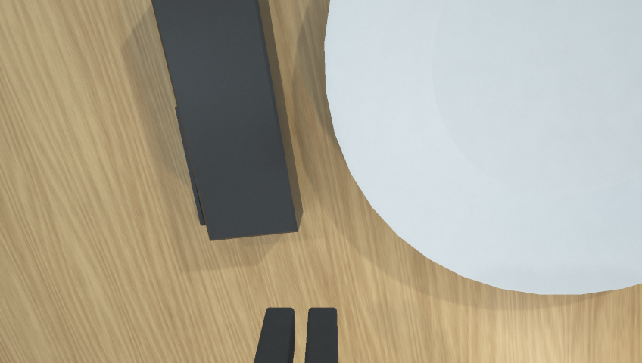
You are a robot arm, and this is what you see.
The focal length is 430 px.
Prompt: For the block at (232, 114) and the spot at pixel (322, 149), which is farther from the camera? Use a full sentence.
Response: Of the block at (232, 114) and the spot at pixel (322, 149), the more distant from the viewpoint is the spot at pixel (322, 149).

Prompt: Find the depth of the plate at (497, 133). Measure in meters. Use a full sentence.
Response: The distance from the camera to the plate at (497, 133) is 0.225 m.

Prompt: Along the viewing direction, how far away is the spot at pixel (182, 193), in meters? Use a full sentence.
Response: Looking through the camera, the spot at pixel (182, 193) is about 0.251 m away.

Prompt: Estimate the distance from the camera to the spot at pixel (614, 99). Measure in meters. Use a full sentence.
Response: The depth of the spot at pixel (614, 99) is 0.217 m.

